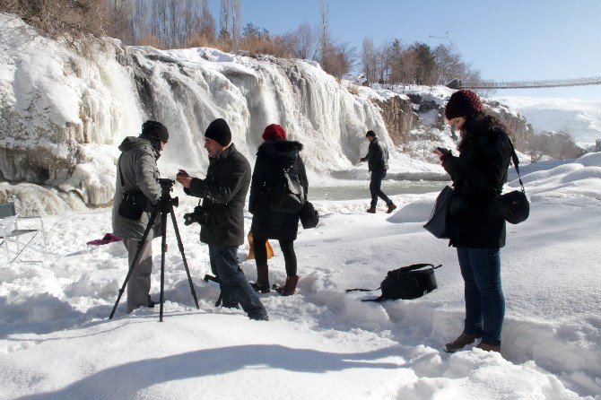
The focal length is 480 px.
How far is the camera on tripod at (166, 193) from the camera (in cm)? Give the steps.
Edge pixels: (168, 178), (172, 205)
Actual size ≈ 20.4 cm
Apparent size = √((172 - 168)² + (205 - 178)²) = 27 px
Distance = focal length × actual size / apparent size = 480 × 20.4 / 27 = 362.7 cm
